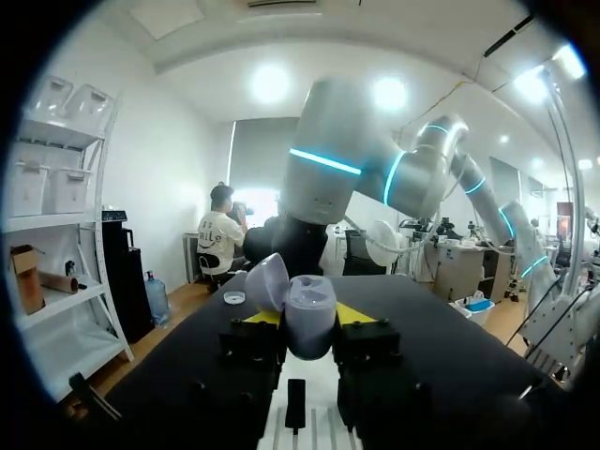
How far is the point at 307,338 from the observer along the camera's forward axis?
0.098 metres

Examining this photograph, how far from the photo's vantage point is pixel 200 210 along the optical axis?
8.335ft

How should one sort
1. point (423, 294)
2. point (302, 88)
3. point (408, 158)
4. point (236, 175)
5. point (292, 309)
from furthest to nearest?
point (236, 175), point (302, 88), point (423, 294), point (408, 158), point (292, 309)

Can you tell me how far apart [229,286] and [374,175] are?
0.548 meters

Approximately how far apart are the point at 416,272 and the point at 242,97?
319.0cm

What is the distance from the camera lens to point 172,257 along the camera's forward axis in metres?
1.929

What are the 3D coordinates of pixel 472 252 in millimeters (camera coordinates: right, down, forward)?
(1492, 213, 1343)

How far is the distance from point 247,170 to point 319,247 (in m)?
2.854

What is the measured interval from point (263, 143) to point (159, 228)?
1.925 metres

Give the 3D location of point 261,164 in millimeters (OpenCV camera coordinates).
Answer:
(-720, -975, 2796)

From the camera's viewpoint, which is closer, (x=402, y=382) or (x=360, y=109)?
(x=402, y=382)

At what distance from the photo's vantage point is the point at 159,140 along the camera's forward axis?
1.531m

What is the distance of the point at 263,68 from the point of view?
1525mm

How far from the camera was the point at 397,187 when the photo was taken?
0.258m

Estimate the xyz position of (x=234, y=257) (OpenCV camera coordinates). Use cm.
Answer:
(-71.6, 26.9, 179.9)

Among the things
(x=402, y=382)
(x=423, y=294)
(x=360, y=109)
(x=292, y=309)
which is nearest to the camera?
(x=402, y=382)

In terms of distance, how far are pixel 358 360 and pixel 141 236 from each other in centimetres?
214.3

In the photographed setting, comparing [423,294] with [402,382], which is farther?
[423,294]

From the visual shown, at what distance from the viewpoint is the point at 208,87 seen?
1.693 meters

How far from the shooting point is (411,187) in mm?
250

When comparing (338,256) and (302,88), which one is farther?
(338,256)

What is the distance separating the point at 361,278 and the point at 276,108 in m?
2.661

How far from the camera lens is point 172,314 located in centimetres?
142.9
